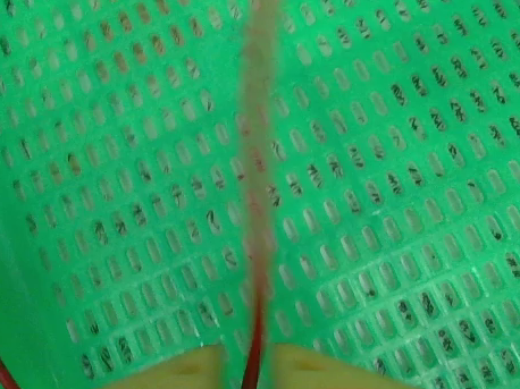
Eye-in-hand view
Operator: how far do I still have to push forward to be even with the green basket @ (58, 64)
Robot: 8 centimetres
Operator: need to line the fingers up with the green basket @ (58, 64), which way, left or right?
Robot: Left
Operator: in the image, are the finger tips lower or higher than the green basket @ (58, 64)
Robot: Lower
